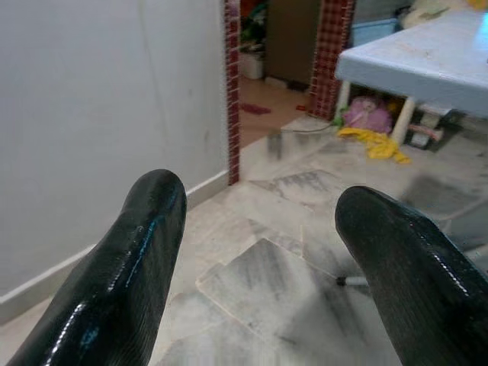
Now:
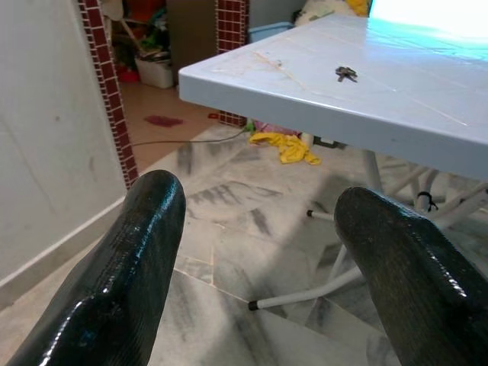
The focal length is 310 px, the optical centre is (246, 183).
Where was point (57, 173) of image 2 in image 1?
[182, 141]
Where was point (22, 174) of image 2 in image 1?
[159, 138]
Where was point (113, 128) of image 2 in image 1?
[229, 107]
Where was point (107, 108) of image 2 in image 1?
[228, 89]
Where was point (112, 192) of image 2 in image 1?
[217, 164]
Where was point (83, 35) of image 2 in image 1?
[222, 23]
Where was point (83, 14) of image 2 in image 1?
[226, 5]
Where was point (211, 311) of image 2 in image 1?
[301, 279]
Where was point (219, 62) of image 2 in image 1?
[371, 49]
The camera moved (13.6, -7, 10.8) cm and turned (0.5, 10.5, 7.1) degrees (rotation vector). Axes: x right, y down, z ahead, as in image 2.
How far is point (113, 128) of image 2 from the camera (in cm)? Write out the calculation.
In image 1: (229, 107)
Lens distortion: small
With the camera's turn undone = (229, 107) rotated by (-0.5, -10.5, -7.1) degrees = (162, 114)
Parallax in x = 162 - 113 = 49 px
Pixels from centre = 162 - 246 = -84 px
Depth = (focal length * move right - pixels from centre * move ahead) / parallax = (310 * 13.6 - (-84) * 10.8) / 49 = (4216 - (-907.2)) / 49 = 5123.2 / 49 = 104.6 cm
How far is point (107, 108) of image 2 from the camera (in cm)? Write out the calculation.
In image 1: (228, 89)
Lens distortion: small
With the camera's turn undone = (228, 89) rotated by (-0.5, -10.5, -7.1) degrees = (158, 96)
Parallax in x = 158 - 107 = 51 px
Pixels from centre = 158 - 246 = -88 px
Depth = (focal length * move right - pixels from centre * move ahead) / parallax = (310 * 13.6 - (-88) * 10.8) / 51 = (4216 - (-950.4)) / 51 = 5166.4 / 51 = 101.3 cm
